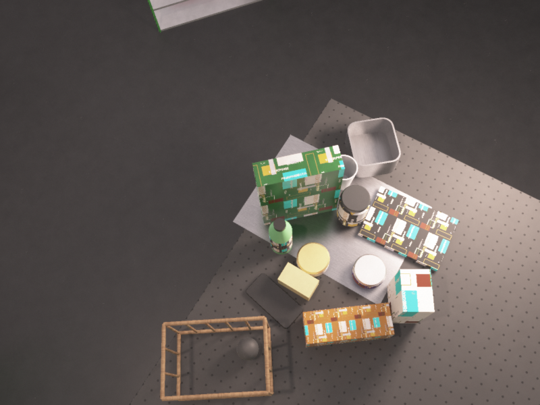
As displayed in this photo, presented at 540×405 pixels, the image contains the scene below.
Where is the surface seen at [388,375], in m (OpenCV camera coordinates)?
(0.286, 0.417, 1.244)

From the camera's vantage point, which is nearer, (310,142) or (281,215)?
(281,215)

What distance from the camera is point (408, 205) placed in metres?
1.382

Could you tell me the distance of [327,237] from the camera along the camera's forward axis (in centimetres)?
137.5

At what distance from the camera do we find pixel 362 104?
2.233 m

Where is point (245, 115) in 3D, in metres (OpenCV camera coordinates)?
(-0.107, -0.380, 2.243)

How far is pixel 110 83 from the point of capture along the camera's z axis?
7.665 feet

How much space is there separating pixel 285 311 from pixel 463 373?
1.480 feet

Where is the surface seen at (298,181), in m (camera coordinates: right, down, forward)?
(0.065, -0.047, 1.168)

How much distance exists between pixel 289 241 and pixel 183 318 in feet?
2.703

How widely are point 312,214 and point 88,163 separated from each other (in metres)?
1.213

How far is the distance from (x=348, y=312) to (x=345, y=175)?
0.393 m

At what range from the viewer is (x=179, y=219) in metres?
2.085

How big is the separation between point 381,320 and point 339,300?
0.434 feet

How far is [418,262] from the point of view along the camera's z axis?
133.9cm

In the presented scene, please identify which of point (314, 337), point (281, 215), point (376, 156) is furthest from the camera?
point (376, 156)

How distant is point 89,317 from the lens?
77.12 inches

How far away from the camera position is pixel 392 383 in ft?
4.060

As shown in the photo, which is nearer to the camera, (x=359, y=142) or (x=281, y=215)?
(x=281, y=215)

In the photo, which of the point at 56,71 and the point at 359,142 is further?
the point at 56,71

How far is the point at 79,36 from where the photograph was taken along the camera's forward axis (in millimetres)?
2439

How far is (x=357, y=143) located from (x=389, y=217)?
238 mm

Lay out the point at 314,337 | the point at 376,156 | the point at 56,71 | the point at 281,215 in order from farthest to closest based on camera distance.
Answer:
1. the point at 56,71
2. the point at 376,156
3. the point at 281,215
4. the point at 314,337
